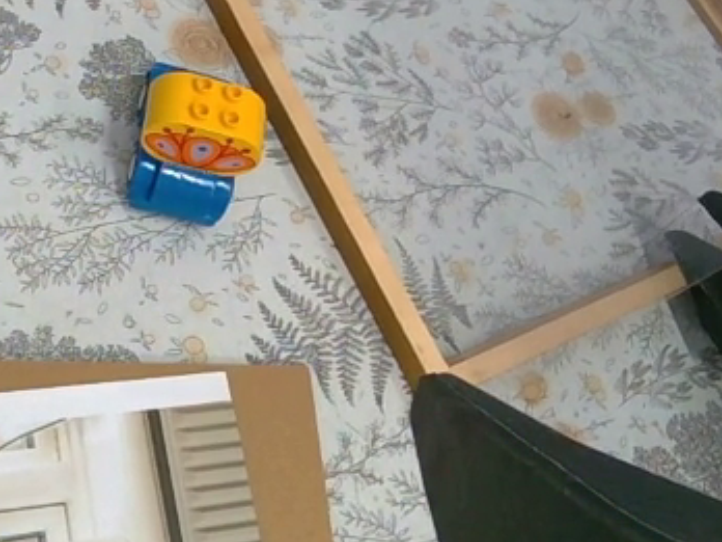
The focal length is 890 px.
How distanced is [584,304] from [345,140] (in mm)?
185

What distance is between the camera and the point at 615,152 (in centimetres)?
67.9

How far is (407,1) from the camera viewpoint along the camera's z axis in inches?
25.61

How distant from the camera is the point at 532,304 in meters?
0.589

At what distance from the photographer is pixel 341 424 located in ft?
1.622

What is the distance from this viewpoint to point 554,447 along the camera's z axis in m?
0.113

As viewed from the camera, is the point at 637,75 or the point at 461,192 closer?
the point at 461,192

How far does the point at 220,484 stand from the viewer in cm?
44.5

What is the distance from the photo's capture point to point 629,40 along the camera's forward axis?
737 mm

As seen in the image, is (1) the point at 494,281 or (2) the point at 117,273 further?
(1) the point at 494,281

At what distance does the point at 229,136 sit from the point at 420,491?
0.713 feet

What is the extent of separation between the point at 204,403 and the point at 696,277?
1.176ft

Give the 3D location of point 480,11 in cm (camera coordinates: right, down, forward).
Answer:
(8.2, -18.8, 67.7)

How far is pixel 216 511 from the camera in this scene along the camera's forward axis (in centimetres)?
43.8

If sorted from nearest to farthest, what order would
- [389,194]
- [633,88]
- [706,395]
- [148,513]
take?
[148,513], [389,194], [706,395], [633,88]

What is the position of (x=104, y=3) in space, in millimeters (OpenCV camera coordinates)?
(-158, -166, 533)

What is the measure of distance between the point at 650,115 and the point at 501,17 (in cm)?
13.2

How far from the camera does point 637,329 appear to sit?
24.42 inches

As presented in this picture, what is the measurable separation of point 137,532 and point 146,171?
0.610ft

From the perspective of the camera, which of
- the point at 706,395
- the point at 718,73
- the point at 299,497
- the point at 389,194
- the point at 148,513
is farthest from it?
the point at 718,73

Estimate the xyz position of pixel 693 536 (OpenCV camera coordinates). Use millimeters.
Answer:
(29, 23, 86)

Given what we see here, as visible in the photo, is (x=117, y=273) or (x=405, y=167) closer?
(x=117, y=273)

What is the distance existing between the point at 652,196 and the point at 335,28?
0.253 m
